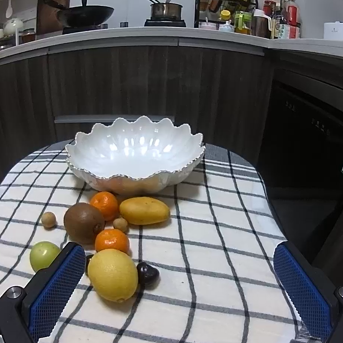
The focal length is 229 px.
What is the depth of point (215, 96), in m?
0.916
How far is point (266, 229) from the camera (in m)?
0.346
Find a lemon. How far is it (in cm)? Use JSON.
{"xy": [112, 274], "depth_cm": 21.1}
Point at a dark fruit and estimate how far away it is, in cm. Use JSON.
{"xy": [147, 274], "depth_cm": 24.5}
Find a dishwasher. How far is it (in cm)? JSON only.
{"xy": [316, 143], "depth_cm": 53.9}
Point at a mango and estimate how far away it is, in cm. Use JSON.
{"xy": [145, 210], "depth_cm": 33.4}
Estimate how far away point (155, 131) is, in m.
0.562
